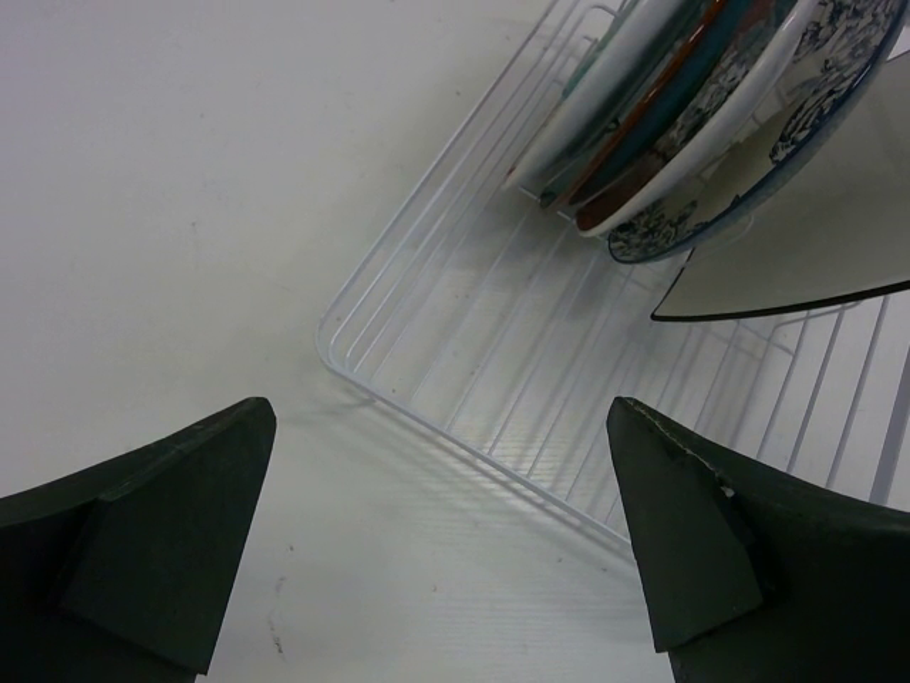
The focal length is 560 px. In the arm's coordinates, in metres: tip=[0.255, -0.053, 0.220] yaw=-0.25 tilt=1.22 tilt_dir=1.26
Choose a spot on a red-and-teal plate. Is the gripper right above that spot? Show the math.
Red-and-teal plate: pixel (661, 100)
Going straight down, the gripper lands at: (391, 486)
Gap right in the image ≈ 0.121 m
Gap up in the image ≈ 0.176 m
Image right, in the arm's axes = (cos(yaw), sin(yaw)) = (cos(-0.25), sin(-0.25)) = (0.969, -0.247)
Image up, in the arm's axes = (-sin(yaw), cos(yaw)) = (0.247, 0.969)
Move = gap right × image right + gap up × image up = 0.121 × (0.969, -0.247) + 0.176 × (0.247, 0.969) = (0.161, 0.141) m
Target = tip + move = (0.255, -0.053) + (0.161, 0.141) = (0.416, 0.088) m
Distance to move = √(0.161² + 0.141²) = 0.214 m
Lined up (within 0.02 m)? 0.214 ≥ 0.02, so no
